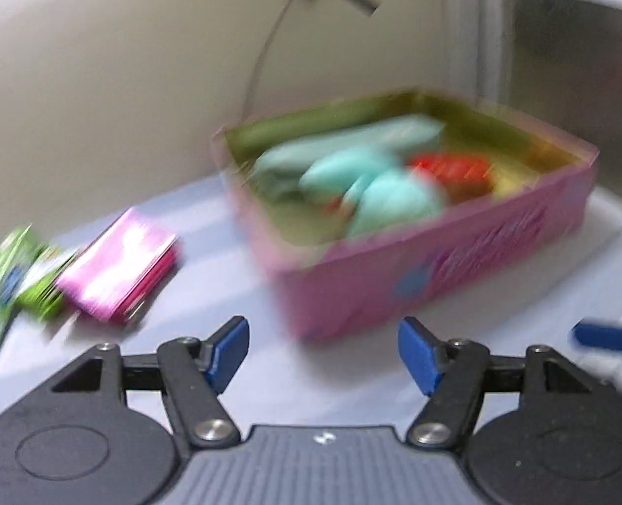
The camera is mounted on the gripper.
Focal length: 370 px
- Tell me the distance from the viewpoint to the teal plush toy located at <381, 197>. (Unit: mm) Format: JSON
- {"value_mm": 251}
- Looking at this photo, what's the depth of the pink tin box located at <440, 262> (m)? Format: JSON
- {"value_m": 0.223}
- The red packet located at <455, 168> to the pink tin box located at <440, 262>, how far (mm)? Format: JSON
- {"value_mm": 150}
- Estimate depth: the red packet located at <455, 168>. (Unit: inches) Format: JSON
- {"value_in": 13.0}
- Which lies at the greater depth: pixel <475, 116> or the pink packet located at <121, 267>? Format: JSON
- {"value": "pixel <475, 116>"}
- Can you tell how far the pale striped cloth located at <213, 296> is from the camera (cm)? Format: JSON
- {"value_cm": 28.4}
